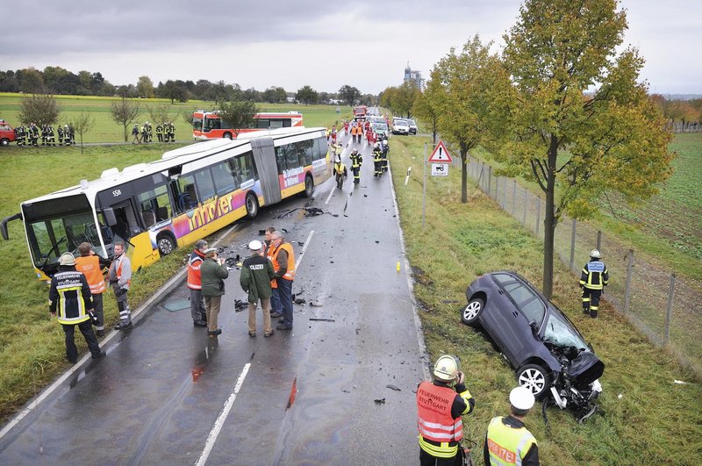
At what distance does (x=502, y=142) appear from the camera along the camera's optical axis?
44.6 feet

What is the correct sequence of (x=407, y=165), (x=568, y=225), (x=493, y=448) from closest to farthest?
(x=493, y=448), (x=568, y=225), (x=407, y=165)

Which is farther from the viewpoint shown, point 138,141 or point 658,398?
point 138,141

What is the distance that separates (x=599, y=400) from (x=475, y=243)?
10.1 metres

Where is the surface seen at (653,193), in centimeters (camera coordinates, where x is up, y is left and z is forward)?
(83, -638, 1085)

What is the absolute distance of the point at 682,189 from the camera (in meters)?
33.1

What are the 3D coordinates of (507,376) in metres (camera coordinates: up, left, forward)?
(-2.36, -2.59, 8.50)

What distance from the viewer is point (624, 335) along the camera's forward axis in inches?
438

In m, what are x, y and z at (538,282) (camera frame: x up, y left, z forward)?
(-1.39, -5.31, 14.59)

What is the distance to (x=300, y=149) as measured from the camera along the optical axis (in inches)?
912

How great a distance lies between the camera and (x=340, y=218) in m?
19.5

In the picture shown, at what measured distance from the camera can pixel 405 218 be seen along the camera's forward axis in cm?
1911

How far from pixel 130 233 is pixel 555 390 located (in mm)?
10623

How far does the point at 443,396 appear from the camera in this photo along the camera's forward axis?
4852mm

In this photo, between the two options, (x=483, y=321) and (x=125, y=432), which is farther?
(x=483, y=321)

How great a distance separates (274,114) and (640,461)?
4325 cm

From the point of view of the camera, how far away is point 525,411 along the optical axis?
4.23m

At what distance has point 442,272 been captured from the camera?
543 inches

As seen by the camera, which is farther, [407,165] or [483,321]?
[407,165]

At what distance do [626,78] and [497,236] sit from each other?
8.56 m

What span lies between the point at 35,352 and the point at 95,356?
90cm

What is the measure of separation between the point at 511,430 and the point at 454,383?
0.89 m

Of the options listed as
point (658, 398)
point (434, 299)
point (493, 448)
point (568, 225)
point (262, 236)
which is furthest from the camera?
point (568, 225)
